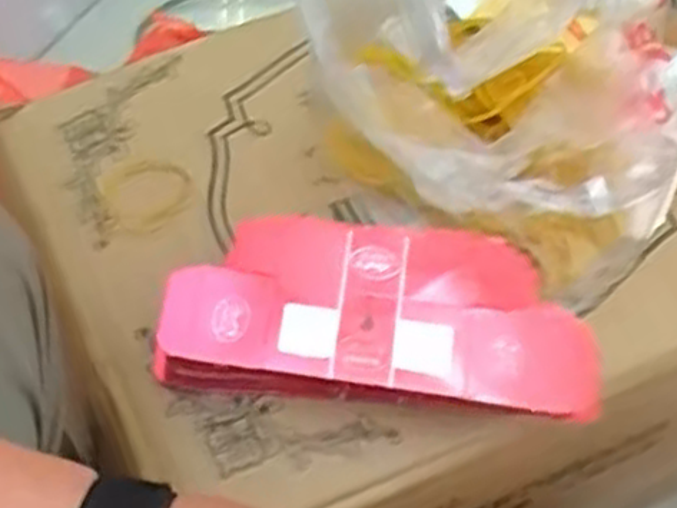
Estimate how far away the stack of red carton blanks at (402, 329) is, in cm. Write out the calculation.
Endpoints: (160, 310), (597, 346)
Actual size ≈ 20.6 cm
Size in the image = sqrt((597 - 160)^2 + (346 - 310)^2) = 438 px
Focal length ≈ 1040 px
Distance from the camera = focal length * actual size / size in the image = 1040 * 20.6 / 438 = 48.9 cm
